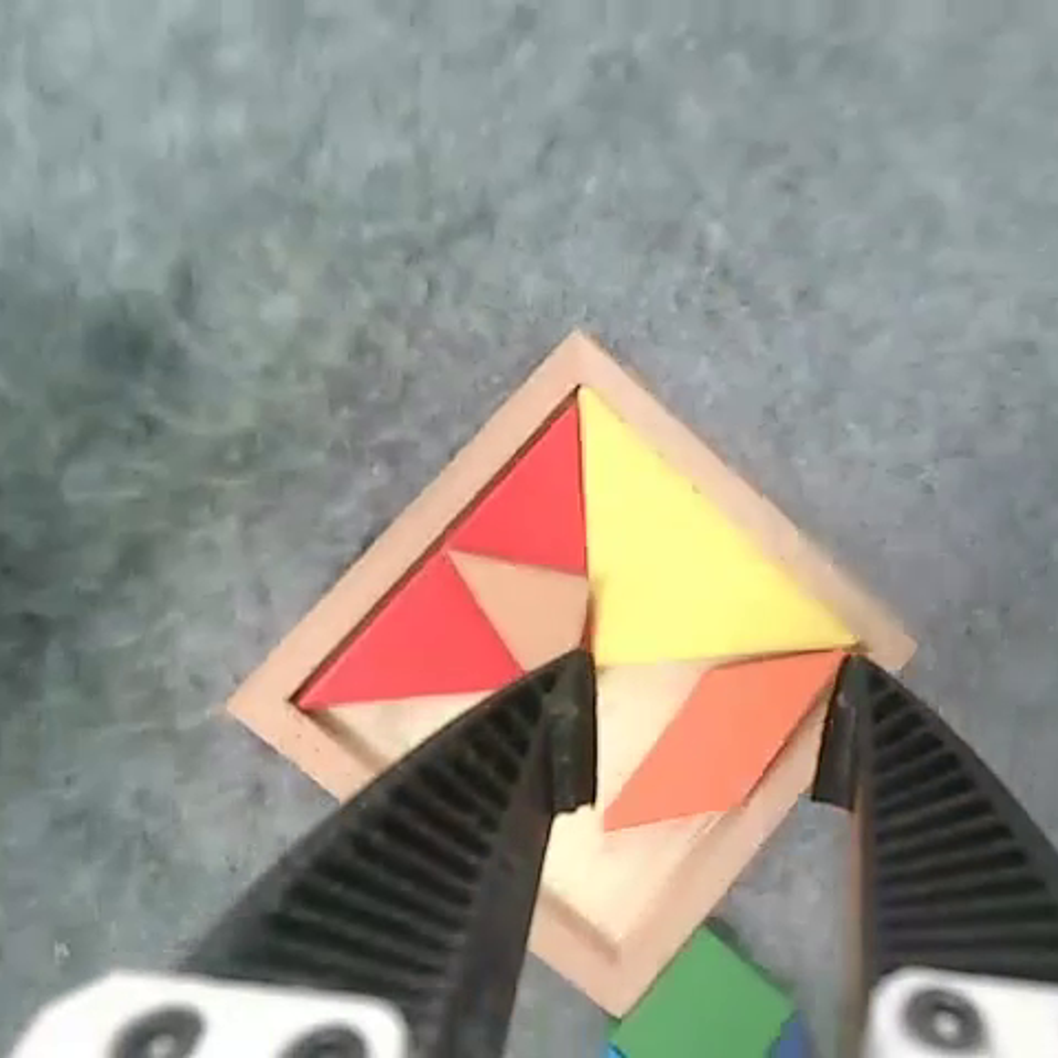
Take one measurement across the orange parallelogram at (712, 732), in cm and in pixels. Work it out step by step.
Physical size ≈ 2.7 cm
Edge pixels: (681, 709), (765, 770)
Size in pixels = √((765 − 681)² + (770 − 709)²) = 104 px
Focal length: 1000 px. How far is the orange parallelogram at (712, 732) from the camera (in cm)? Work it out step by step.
Depth = focal length × physical size / size in pixels = 1000 × 2.7 / 104 = 26.0 cm
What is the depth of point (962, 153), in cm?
28.0
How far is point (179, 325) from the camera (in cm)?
24.0
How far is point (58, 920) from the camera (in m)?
0.235
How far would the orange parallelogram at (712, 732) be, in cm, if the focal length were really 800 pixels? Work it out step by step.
Depth = focal length × physical size / size in pixels = 800 × 2.7 / 104 = 20.8 cm
